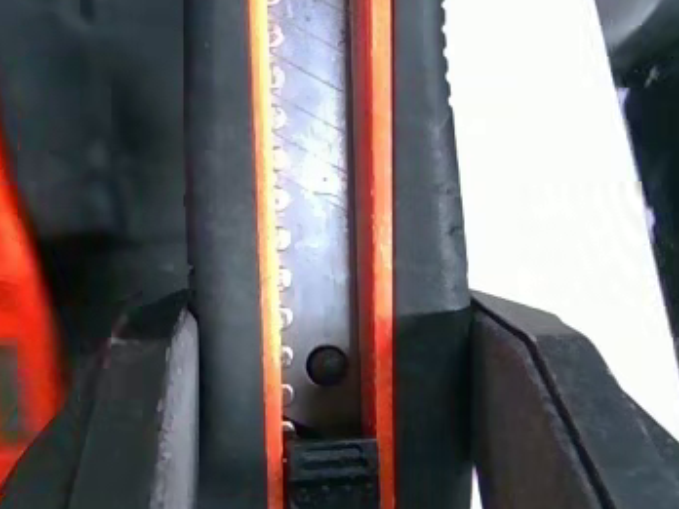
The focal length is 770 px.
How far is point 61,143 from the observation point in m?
0.13

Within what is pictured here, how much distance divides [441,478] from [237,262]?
3.7 centimetres

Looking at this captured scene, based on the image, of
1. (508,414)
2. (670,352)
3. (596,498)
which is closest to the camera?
(596,498)

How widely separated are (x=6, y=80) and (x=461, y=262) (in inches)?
3.27

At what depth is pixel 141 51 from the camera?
0.14m

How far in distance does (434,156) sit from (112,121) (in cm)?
6.2

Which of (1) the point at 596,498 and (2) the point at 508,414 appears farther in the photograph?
(2) the point at 508,414

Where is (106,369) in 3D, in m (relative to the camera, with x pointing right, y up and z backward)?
(-0.024, -0.012, -0.078)

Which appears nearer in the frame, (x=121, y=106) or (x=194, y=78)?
(x=194, y=78)

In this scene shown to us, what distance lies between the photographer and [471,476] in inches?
3.93

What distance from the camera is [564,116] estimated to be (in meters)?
0.19

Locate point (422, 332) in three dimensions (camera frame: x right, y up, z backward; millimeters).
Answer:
(10, -10, -98)

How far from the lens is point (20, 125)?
0.419 ft

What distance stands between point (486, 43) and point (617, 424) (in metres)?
0.13

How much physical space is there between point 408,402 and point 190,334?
28mm

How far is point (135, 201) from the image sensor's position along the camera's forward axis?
0.13 metres

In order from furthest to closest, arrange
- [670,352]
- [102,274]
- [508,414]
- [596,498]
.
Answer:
1. [670,352]
2. [102,274]
3. [508,414]
4. [596,498]

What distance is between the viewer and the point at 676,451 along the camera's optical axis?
7.0cm

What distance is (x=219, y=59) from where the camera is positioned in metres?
0.10

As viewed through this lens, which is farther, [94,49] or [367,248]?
[94,49]

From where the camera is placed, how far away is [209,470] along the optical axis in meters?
0.09

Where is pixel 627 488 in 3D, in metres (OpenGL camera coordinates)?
(0.024, -0.019, -0.065)

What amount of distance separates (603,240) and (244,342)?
0.12 meters
